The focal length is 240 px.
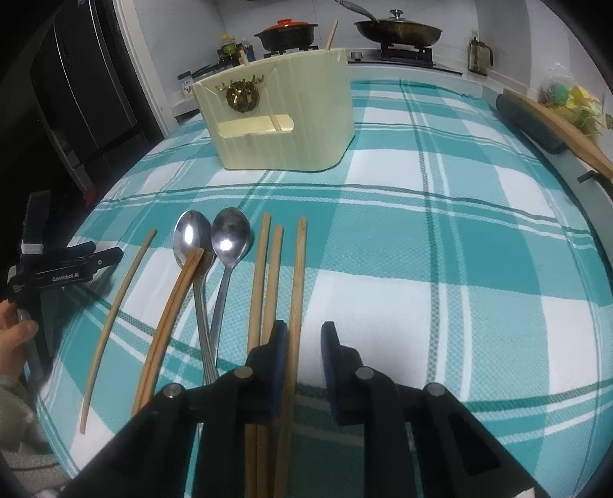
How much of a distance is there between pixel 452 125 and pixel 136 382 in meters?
0.50

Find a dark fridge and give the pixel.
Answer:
(84, 95)

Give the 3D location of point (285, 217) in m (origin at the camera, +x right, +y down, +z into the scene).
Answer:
(-0.015, -0.041, 0.197)

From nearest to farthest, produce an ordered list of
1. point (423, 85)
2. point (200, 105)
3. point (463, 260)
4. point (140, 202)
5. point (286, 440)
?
point (286, 440), point (463, 260), point (200, 105), point (140, 202), point (423, 85)

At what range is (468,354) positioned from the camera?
104 millimetres

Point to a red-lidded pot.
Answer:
[287,32]

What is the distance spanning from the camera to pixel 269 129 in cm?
20.7

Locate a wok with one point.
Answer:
(398, 30)

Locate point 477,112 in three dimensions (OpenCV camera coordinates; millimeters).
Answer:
(379, -330, 319)

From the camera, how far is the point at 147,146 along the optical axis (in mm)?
730

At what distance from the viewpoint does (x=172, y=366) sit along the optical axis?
0.13 meters

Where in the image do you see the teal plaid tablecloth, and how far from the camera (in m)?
(440,249), 0.150 m

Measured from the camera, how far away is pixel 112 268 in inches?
8.24

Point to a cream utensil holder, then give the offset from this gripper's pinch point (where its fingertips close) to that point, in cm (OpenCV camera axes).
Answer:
(279,114), offset (-2.3, -17.8, 5.9)

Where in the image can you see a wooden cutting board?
(555, 122)

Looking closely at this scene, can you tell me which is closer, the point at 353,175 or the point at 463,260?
the point at 463,260

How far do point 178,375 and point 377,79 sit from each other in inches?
27.82

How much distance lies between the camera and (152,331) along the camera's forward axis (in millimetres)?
151

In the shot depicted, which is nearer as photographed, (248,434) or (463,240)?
(248,434)

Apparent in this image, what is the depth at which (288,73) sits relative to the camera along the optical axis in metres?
0.15

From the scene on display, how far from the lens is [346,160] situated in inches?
9.40

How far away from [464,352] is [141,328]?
9.05 inches

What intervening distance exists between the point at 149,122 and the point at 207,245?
33.49 inches
